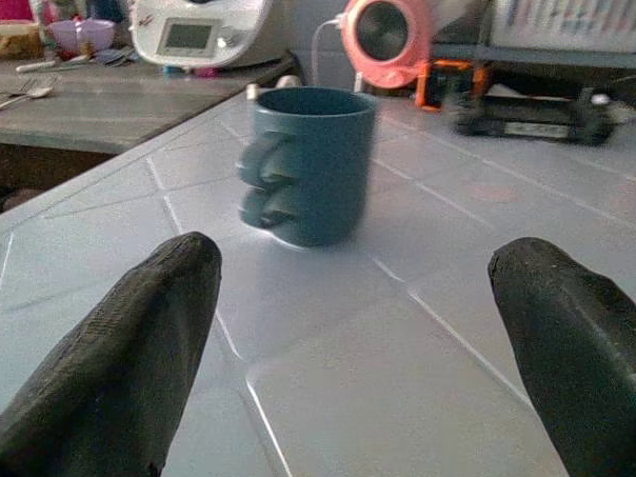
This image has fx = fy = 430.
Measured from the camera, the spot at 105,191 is 358 millimetres away.
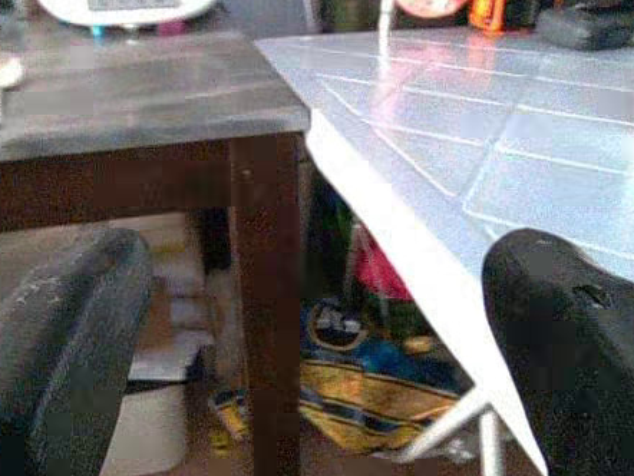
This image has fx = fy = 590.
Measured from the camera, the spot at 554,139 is 418 millimetres away.
